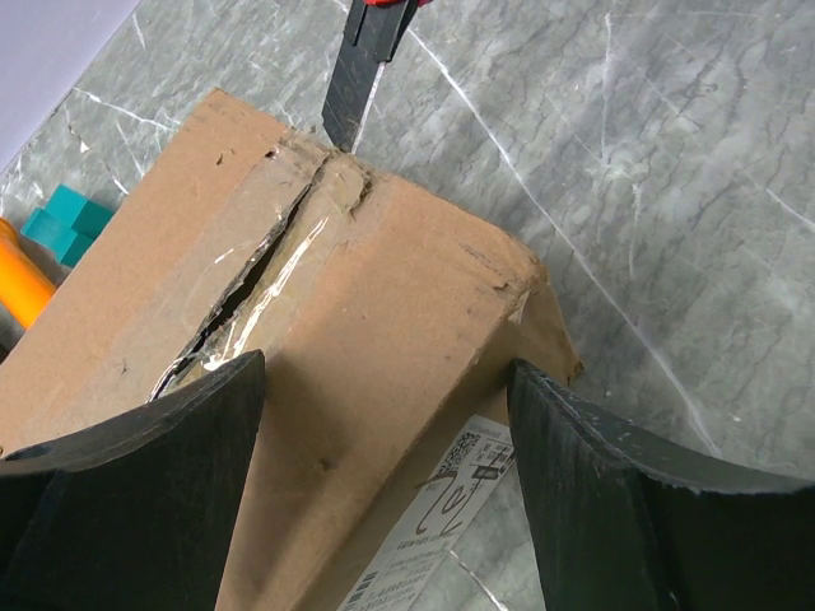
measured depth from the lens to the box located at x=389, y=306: 14 cm
